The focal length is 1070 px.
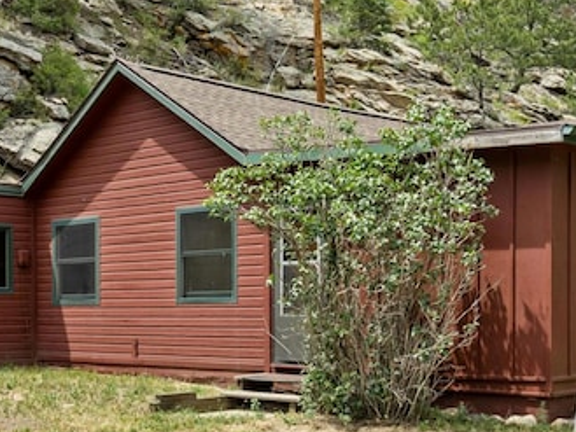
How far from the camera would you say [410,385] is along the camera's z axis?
9435 millimetres

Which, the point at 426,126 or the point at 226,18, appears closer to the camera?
the point at 426,126

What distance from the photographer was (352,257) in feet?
31.1

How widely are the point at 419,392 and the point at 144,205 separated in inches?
213

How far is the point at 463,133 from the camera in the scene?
9.52 m

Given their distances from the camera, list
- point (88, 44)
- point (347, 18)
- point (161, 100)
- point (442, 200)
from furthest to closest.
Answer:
point (347, 18) → point (88, 44) → point (161, 100) → point (442, 200)

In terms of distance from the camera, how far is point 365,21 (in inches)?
1253

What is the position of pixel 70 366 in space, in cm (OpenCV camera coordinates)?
(-300, 208, 1475)

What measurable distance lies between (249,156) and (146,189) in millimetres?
2488

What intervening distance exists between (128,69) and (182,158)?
4.80 ft

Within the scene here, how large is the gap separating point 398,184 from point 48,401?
437 cm

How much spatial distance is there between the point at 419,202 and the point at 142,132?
548cm

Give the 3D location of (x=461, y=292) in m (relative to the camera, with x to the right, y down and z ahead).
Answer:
(1.56, 0.69, 9.63)

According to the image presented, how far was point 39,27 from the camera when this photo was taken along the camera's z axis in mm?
25159

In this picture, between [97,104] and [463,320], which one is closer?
[463,320]

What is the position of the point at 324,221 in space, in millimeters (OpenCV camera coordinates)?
(327, 46, 9533)

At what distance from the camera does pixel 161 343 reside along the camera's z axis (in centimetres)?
1342

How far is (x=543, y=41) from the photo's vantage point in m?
32.9

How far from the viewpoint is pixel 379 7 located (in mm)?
32086

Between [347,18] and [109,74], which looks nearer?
[109,74]

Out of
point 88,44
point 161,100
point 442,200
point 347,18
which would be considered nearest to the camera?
point 442,200

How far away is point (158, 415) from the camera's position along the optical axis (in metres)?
10.1

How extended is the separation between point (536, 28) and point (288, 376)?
24.0 m
